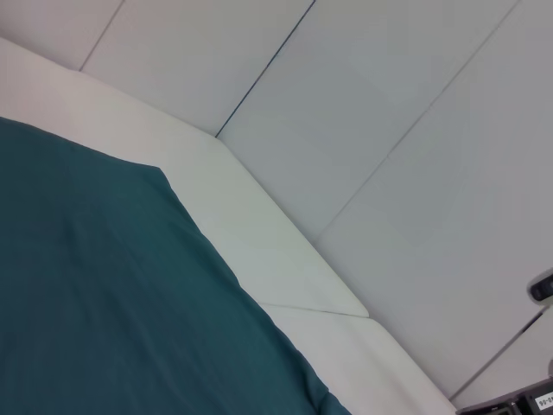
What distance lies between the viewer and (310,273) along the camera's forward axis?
92.3cm

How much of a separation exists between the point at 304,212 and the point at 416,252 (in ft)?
0.844

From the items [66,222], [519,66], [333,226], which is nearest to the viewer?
[66,222]

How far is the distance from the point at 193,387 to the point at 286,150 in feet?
2.519

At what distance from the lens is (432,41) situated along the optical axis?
3.293 feet

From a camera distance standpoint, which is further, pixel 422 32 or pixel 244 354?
pixel 422 32

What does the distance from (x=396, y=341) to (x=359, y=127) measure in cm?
42.1

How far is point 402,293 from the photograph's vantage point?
3.119ft

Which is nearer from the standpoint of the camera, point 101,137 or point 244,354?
point 244,354

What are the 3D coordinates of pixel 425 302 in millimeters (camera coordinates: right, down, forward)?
(270, 159, 923)

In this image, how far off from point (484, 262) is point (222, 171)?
1.682 ft

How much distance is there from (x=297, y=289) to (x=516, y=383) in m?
0.364

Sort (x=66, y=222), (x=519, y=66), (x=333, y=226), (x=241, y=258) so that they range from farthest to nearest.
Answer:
(x=333, y=226), (x=519, y=66), (x=241, y=258), (x=66, y=222)

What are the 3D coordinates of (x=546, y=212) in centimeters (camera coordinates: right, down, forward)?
(43.6, 0.1, 84.1)

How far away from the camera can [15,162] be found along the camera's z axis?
1.829ft

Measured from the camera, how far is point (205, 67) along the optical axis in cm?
111.5

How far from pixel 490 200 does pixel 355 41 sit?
1.431 ft

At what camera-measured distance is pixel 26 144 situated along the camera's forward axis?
23.71 inches

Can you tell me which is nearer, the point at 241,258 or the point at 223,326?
the point at 223,326

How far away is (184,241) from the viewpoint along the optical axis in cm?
67.0

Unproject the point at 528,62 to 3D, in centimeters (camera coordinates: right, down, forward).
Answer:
(43.6, -25.2, 90.0)

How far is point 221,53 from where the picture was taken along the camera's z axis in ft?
3.652

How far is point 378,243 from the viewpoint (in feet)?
3.273
